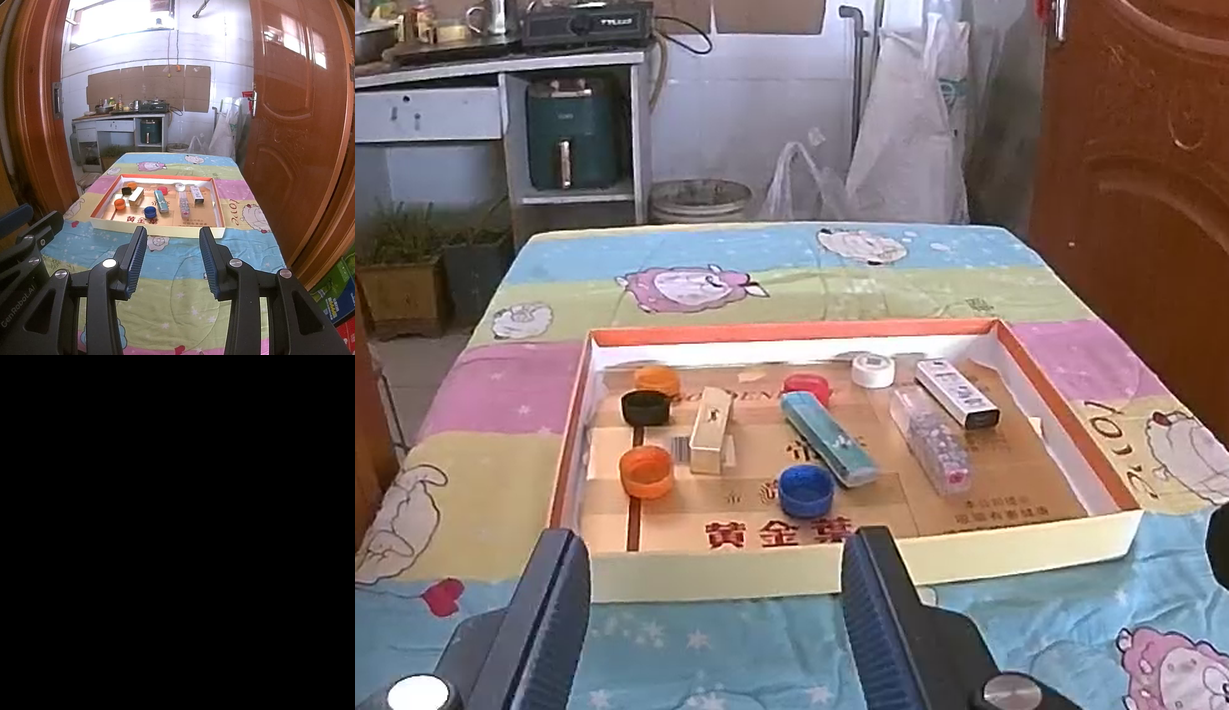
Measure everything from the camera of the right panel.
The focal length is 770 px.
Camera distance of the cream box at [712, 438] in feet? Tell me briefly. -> The range from the camera to the cream box at [712, 438] is 1.4 ft.
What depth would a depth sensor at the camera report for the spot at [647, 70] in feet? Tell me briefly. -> Looking through the camera, the spot at [647, 70] is about 5.8 ft away.
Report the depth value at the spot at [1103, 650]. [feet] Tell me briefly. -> The camera is separated from the spot at [1103, 650] by 1.1 ft.
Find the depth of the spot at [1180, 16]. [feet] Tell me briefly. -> Looking through the camera, the spot at [1180, 16] is about 2.6 ft away.
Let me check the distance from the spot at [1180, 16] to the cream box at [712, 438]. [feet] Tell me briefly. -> As the crow flies, the spot at [1180, 16] to the cream box at [712, 438] is 2.7 ft.
